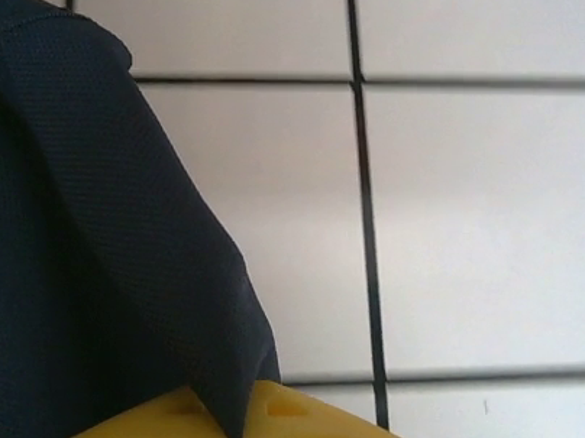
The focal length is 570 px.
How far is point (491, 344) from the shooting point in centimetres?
19.3

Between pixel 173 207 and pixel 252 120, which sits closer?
pixel 173 207

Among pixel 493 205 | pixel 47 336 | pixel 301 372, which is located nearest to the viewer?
pixel 47 336

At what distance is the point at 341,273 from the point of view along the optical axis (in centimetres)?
18.8

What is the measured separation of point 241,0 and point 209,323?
14.9 cm

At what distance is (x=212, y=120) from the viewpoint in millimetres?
190

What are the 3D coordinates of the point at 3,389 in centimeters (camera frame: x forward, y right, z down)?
(11.5, -6.0, 3.6)

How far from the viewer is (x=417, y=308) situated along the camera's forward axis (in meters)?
0.190

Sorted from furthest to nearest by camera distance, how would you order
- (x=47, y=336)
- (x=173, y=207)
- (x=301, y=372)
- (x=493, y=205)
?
(x=493, y=205) → (x=301, y=372) → (x=47, y=336) → (x=173, y=207)

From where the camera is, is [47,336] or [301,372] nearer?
[47,336]

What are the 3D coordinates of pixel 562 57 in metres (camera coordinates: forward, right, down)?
(0.217, 0.098, -0.059)

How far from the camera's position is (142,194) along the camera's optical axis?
8.6 centimetres

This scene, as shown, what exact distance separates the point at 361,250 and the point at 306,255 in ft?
0.060

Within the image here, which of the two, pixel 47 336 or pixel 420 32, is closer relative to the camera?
pixel 47 336

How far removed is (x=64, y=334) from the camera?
12.4cm

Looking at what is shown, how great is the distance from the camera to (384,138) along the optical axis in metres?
0.199

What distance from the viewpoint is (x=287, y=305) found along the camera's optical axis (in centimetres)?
18.3

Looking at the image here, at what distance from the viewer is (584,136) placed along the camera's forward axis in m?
0.212

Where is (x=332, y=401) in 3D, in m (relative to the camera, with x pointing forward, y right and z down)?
(0.180, 0.012, 0.056)

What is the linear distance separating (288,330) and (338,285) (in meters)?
0.021

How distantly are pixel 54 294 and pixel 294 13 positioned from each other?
131 millimetres

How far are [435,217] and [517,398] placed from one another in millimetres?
62

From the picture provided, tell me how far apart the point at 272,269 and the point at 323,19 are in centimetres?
9.1
